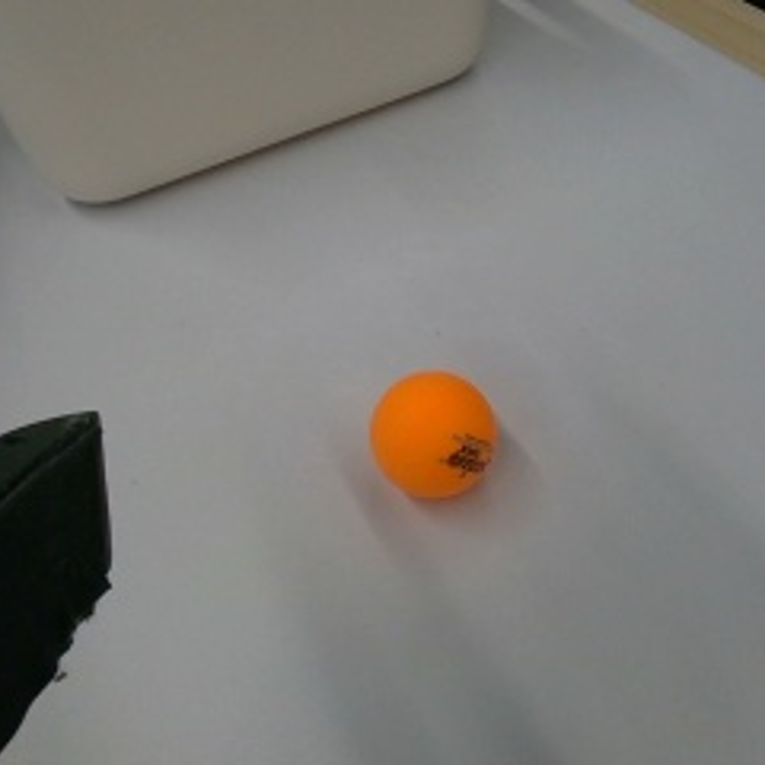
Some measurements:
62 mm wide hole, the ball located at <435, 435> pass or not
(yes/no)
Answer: Yes
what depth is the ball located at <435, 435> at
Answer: About 20.6 cm from the camera.
